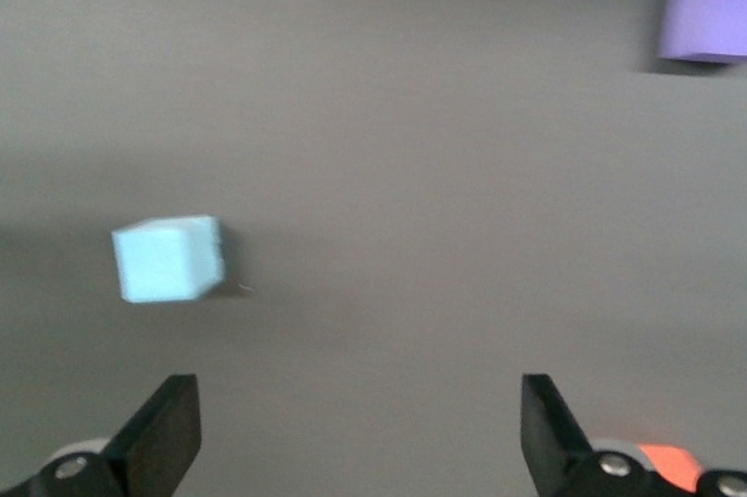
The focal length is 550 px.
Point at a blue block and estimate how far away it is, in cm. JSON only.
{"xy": [169, 257], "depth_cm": 44.2}
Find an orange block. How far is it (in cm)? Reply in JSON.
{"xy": [676, 466], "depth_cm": 48.9}
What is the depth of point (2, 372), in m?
0.538
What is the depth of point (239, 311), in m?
0.514
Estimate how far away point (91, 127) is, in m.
0.492
